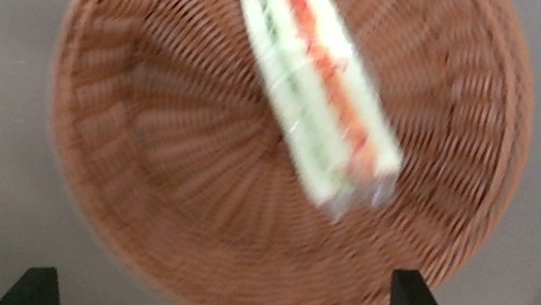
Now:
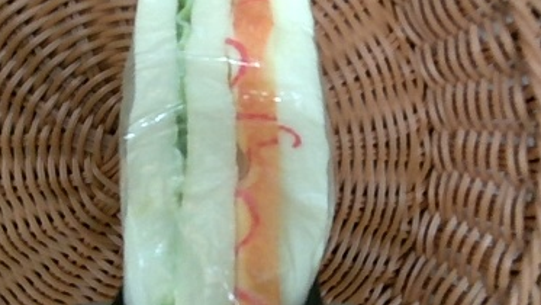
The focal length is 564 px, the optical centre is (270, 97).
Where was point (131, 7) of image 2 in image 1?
[243, 30]
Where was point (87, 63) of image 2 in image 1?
[233, 67]
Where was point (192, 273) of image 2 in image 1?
[323, 131]
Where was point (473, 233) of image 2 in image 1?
[477, 83]
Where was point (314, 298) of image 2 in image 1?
on the gripper
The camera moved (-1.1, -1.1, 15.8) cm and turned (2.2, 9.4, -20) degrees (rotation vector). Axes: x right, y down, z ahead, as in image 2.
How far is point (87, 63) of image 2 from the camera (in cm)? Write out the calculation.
In image 1: (233, 67)
Lens distortion: small
Corrected for the turn = (233, 67) rotated by (-2.2, -9.4, 20) degrees = (149, 61)
Parallax in x = 149 - 87 = 62 px
Pixels from centre = 149 - 270 = -121 px
Depth = (focal length * move right - pixels from centre * move ahead) / parallax = (564 * (-1.1) - (-121) * 15.8) / 62 = (-620.4 - (-1911.8)) / 62 = 1291.4 / 62 = 20.8 cm
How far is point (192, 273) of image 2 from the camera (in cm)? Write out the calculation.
In image 1: (323, 131)
Lens distortion: small
Corrected for the turn = (323, 131) rotated by (-2.2, -9.4, 20) degrees = (213, 153)
Parallax in y = 153 - 273 = -120 px
Pixels from centre = 153 - 97 = 56 px
Depth = (focal length * move down - pixels from centre * move ahead) / parallax = (564 * (-1.1) - 56 * 15.8) / (-120) = (-620.4 - 884.8) / (-120) = -1505.2 / (-120) = 12.5 cm
